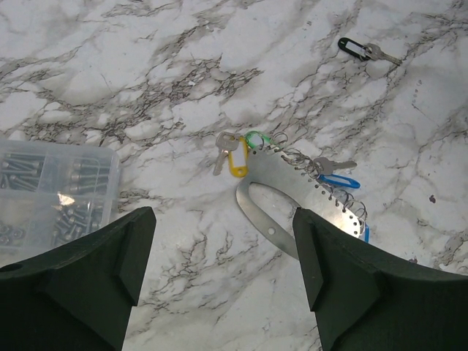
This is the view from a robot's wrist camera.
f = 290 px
(1) Where along the depth axis is the black-tagged key at 348,45, counting from the camera? Answer in cm. Number only.
Solution: 38.0
(2) Tell me the sideways offset of the black-tagged key at 348,45 relative to the end effector. Answer in cm. Number only. Count left as positive.
Solution: -15.7
(3) how far is the yellow-tagged key at 238,156 off the gripper centerline, left or right? Answer in cm. Number only. Count left as positive.
Solution: -0.9
(4) From the tips of the fingers, how far forward along the approach axis is the yellow-tagged key at 238,156? Answer in cm. Number only.
Solution: 15.1
